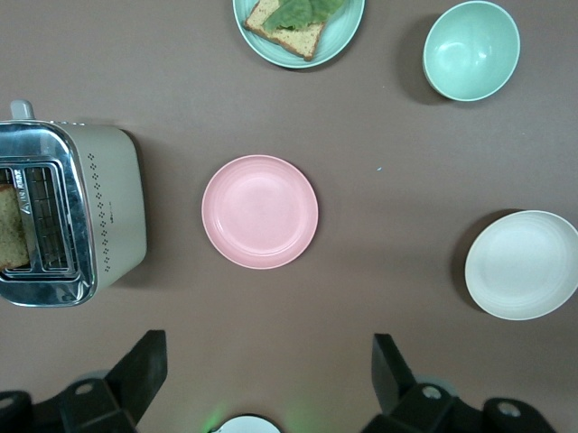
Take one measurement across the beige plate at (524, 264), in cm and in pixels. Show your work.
True size ≈ 19.4 cm
Opposite edges: (521, 211), (521, 320)
Size in the image = 320 - 211 = 109 px
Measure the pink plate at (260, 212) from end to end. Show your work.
True size ≈ 20.2 cm
Opposite edges: (201, 212), (319, 212)
Size in the image = 319 - 201 = 118 px
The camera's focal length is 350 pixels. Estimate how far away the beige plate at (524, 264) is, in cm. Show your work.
Distance from the camera = focal length · true size / size in the image = 350 · 19.4 / 109 = 62.3 cm
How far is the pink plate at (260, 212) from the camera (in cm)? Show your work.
Distance from the camera = focal length · true size / size in the image = 350 · 20.2 / 118 = 59.9 cm
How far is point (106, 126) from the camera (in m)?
0.553
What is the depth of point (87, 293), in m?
0.481
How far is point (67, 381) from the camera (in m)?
0.707
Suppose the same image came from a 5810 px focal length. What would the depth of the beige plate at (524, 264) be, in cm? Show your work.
Distance from the camera = focal length · true size / size in the image = 5810 · 19.4 / 109 = 1034.1 cm
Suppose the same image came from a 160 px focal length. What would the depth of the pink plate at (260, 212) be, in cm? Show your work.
Distance from the camera = focal length · true size / size in the image = 160 · 20.2 / 118 = 27.4 cm
